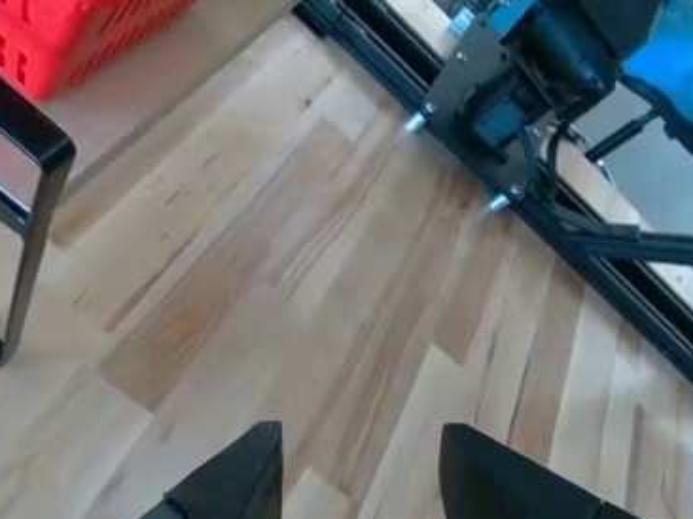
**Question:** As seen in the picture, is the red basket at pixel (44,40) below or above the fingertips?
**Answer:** Above.

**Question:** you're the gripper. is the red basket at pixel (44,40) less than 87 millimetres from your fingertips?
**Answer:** No.

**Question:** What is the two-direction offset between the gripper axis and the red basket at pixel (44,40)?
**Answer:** 82 millimetres left, then 76 millimetres up.

